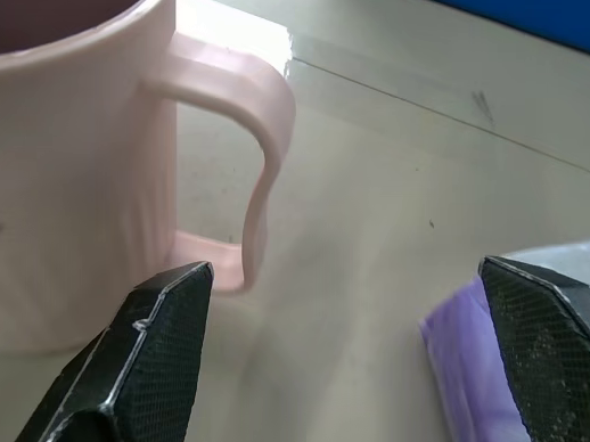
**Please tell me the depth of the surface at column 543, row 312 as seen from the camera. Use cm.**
Maybe 7.5 cm.

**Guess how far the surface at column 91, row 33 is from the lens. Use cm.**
The depth is 6.9 cm.

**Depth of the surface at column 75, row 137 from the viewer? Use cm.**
Somewhere near 7.6 cm.

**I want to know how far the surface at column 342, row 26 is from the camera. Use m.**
I'd say 0.259 m.

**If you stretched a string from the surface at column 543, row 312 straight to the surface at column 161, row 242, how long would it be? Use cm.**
About 9.4 cm.

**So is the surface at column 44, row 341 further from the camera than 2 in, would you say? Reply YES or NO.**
YES

